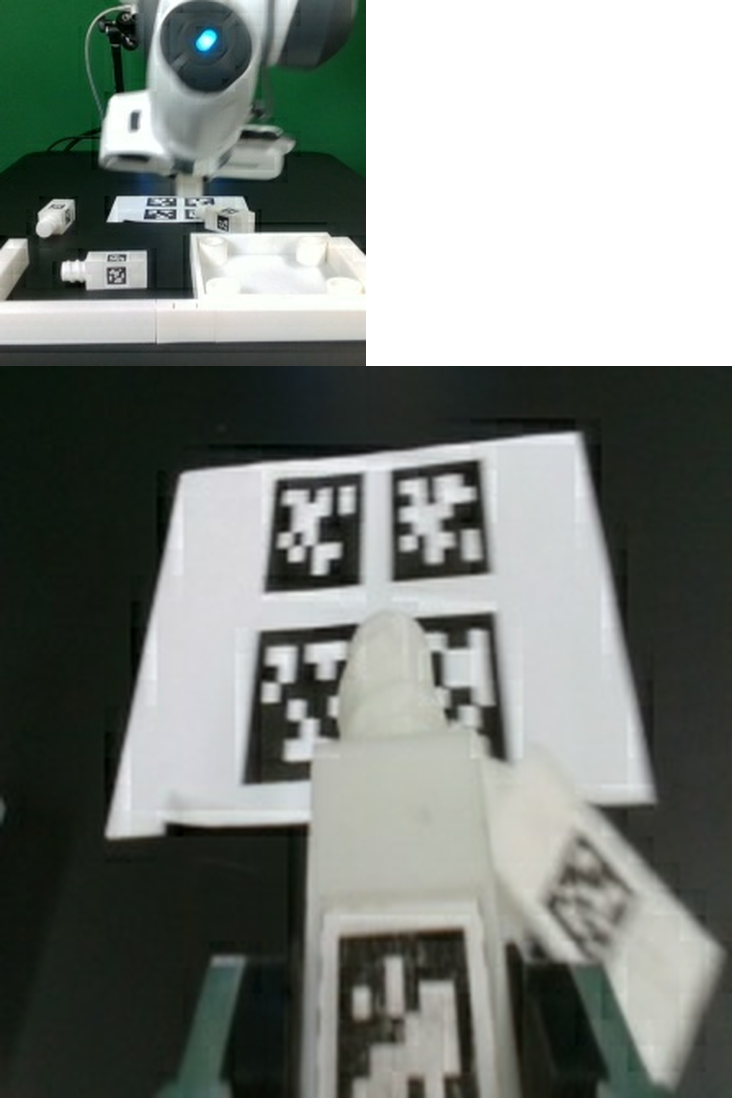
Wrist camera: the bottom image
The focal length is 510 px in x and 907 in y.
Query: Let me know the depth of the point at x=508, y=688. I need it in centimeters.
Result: That's 21.7 cm.
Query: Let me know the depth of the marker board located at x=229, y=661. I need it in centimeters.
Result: That's 23.3 cm.
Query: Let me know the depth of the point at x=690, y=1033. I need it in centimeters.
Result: That's 16.5 cm.
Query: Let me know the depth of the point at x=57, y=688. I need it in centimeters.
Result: That's 23.5 cm.
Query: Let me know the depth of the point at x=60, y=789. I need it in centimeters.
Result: That's 21.6 cm.
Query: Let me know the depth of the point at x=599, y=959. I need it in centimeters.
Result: That's 14.5 cm.
